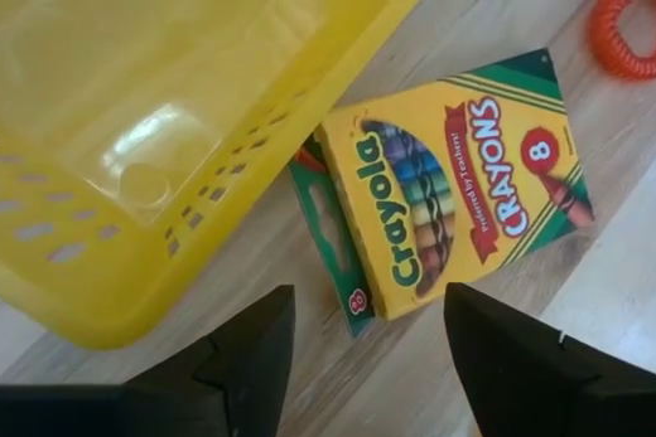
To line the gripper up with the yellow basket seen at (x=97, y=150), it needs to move 0.078 m left.
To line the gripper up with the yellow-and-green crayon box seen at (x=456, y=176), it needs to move 0.029 m right.
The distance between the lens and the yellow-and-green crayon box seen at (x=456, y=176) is 0.136 m.
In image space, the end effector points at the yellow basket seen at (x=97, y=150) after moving up.
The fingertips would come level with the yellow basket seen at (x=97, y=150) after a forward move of 0.019 m.
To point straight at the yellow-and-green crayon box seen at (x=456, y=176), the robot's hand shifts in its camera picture up.
